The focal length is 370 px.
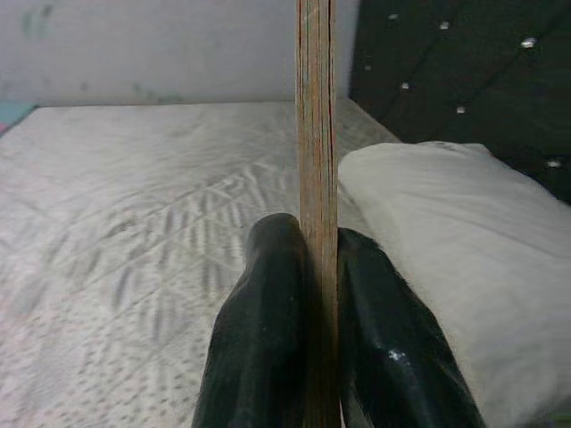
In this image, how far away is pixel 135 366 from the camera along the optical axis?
481 mm

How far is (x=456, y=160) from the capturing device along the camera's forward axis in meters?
0.698

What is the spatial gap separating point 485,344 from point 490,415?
7.5 cm

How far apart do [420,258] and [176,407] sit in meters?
0.396

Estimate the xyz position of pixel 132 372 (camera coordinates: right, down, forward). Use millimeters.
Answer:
(-207, 206, 475)

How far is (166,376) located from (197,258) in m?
0.232

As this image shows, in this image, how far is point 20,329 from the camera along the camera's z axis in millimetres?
523

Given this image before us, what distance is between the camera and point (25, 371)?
1.543 ft

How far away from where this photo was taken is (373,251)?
3.04 inches

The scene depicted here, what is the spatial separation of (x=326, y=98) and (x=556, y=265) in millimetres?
514

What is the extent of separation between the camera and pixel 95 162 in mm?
954

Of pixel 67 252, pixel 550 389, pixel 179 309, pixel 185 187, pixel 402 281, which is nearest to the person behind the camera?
pixel 402 281

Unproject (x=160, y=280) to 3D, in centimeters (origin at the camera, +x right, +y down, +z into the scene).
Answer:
(-22.0, 11.1, 61.4)

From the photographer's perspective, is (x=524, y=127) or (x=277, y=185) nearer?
(x=524, y=127)

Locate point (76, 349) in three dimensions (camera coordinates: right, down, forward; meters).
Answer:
(-0.295, 0.186, 0.499)

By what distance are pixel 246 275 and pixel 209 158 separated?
970 millimetres

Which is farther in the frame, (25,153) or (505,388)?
(25,153)

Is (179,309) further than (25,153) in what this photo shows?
No

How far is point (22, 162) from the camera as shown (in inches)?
36.95

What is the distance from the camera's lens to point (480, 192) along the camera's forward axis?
1.955ft

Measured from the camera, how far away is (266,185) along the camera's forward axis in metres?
0.899

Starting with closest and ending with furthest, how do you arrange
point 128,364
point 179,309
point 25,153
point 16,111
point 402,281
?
point 402,281 → point 128,364 → point 179,309 → point 25,153 → point 16,111

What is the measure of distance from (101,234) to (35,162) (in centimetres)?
41.1
